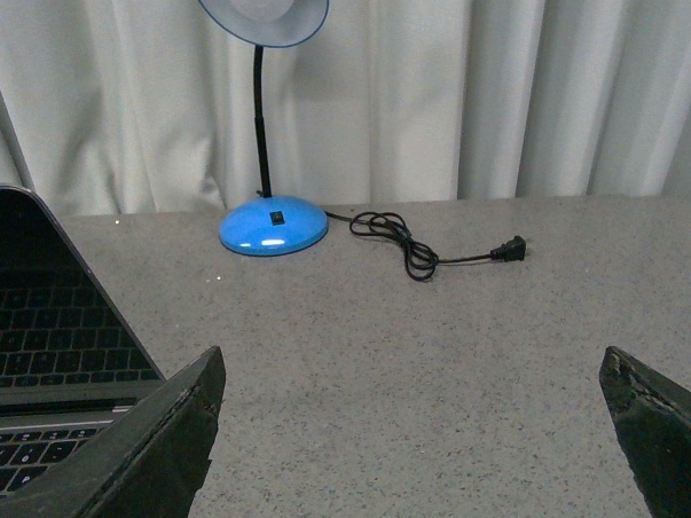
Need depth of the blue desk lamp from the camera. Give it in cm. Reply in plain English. 37.3 cm, roughly.
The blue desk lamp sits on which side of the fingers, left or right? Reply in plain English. From what I can see, left.
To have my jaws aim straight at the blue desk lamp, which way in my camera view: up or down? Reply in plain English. Up, in its own frame.
